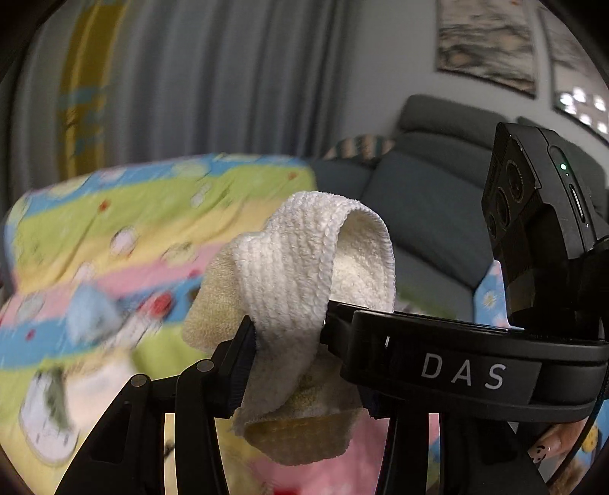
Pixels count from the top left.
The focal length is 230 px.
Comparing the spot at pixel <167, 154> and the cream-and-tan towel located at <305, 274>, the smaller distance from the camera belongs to the cream-and-tan towel located at <305, 274>.
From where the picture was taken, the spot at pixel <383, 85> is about 39.7 in away.
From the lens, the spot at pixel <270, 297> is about 4.2 in away.
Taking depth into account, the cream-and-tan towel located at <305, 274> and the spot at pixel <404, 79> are 54.6 in apart.
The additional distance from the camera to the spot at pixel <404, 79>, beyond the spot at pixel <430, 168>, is 6.3 in.
